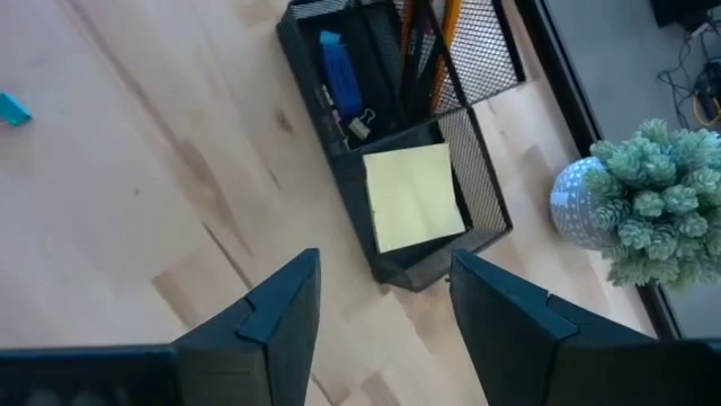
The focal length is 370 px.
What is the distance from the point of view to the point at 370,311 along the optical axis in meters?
0.288

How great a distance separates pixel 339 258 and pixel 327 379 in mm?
89

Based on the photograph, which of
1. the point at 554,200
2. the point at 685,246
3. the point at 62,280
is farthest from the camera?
the point at 554,200

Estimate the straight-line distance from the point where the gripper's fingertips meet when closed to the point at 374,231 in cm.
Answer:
18.1

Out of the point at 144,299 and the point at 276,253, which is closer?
the point at 144,299

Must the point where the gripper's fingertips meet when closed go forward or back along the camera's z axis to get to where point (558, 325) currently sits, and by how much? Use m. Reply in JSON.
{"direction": "back", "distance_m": 0.045}

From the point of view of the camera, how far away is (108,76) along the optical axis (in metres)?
0.220

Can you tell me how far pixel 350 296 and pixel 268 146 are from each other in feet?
0.418

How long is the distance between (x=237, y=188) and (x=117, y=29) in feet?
0.391

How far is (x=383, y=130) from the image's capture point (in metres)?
0.294

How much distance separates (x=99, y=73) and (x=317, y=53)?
14.0cm

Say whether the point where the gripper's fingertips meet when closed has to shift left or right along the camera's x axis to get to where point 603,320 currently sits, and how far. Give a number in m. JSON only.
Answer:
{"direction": "right", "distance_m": 0.034}

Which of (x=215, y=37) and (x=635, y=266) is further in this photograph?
(x=635, y=266)

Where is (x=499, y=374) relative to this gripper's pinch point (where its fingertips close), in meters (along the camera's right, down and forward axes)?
(0.020, 0.019, -0.031)

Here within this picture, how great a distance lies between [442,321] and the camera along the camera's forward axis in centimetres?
31.8

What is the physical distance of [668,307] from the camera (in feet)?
1.446

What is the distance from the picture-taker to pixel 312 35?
27.1 cm

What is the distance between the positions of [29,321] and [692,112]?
2.917 meters

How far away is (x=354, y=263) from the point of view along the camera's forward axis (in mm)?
284

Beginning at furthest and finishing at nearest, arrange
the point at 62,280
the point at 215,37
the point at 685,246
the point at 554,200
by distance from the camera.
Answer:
the point at 554,200, the point at 685,246, the point at 215,37, the point at 62,280

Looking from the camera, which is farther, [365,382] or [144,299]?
[365,382]

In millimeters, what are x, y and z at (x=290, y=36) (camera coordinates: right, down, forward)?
(-46, -113, 249)

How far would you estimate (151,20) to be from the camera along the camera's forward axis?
0.756 feet

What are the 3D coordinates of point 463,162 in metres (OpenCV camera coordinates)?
(0.090, -0.034, 0.315)

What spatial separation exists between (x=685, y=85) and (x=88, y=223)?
9.465ft

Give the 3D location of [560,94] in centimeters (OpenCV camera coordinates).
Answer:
(21.5, -11.4, 38.7)

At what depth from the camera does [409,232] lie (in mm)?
304
